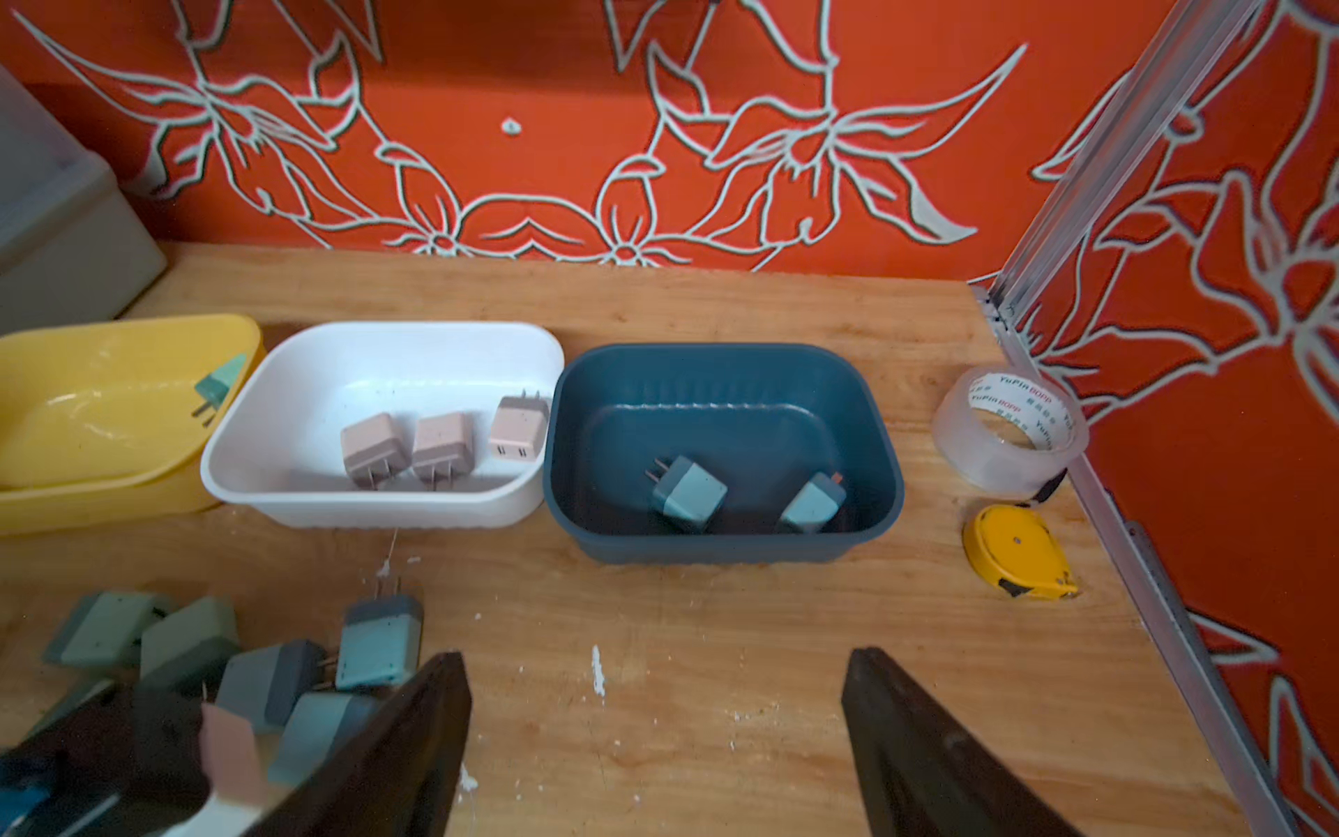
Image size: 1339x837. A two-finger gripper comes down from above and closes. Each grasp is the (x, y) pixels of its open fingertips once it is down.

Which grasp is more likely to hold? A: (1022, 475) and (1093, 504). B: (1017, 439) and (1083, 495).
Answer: B

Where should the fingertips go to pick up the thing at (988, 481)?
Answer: [[1021, 439], [1088, 462]]

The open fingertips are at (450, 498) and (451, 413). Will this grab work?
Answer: Yes

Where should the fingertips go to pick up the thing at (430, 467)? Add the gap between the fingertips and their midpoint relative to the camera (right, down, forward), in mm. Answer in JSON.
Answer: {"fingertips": [[453, 500], [476, 407]], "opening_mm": 90, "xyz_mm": [-161, 34, 400]}

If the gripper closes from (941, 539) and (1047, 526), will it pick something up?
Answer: Yes

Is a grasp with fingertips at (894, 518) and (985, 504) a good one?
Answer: No

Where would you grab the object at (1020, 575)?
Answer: [[976, 499], [1036, 621]]

